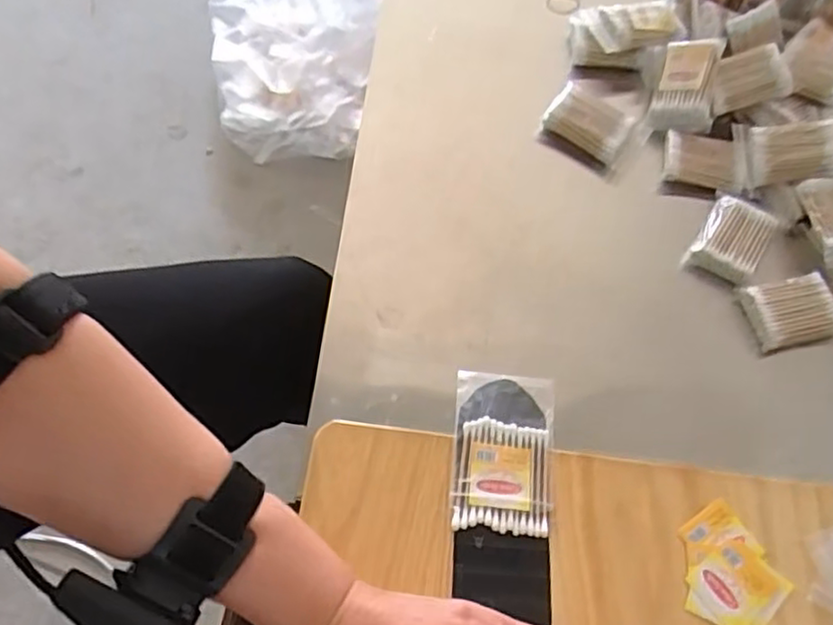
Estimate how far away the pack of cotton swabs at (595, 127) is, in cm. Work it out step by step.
Opposite edges: (549, 103), (627, 147)
True size ≈ 8.5 cm
Apparent size = √((627 − 549)² + (147 − 103)²) = 90 px
Focal length ≈ 680 px
Distance from the camera = focal length × true size / apparent size = 680 × 8.5 / 90 = 64.2 cm
